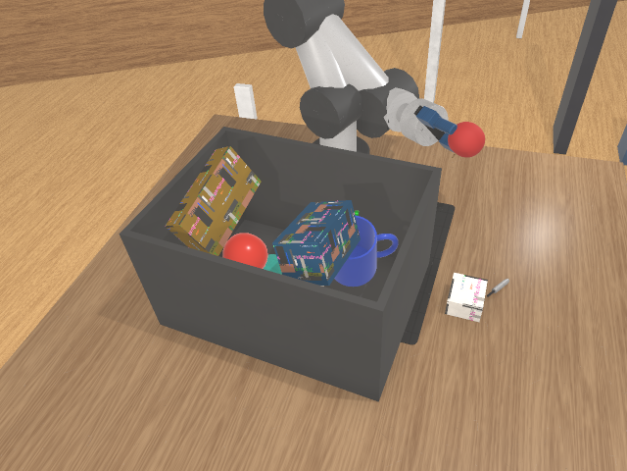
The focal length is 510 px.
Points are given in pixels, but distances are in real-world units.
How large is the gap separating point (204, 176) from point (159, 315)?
10.03 inches

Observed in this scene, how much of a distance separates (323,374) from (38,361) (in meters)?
0.483

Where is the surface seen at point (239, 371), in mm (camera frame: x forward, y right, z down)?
(822, -119, 217)

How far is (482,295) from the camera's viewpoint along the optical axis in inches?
33.53

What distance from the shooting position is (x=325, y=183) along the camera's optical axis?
91.4cm

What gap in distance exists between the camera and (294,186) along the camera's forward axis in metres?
0.953

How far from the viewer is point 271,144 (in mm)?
905

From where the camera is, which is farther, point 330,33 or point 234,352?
point 330,33

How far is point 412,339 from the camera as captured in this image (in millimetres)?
843

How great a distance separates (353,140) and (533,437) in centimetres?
68.2

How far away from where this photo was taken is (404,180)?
83.9 centimetres

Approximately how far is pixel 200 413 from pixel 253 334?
14.2cm

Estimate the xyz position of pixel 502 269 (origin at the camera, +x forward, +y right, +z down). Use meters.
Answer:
(0.939, 0.346, 0.062)

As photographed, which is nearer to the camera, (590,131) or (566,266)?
(566,266)

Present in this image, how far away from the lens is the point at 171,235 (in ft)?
2.784

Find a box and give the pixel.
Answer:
(215, 202)

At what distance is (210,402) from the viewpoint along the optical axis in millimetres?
785

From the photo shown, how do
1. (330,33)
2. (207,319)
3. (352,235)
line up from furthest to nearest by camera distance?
(330,33)
(207,319)
(352,235)
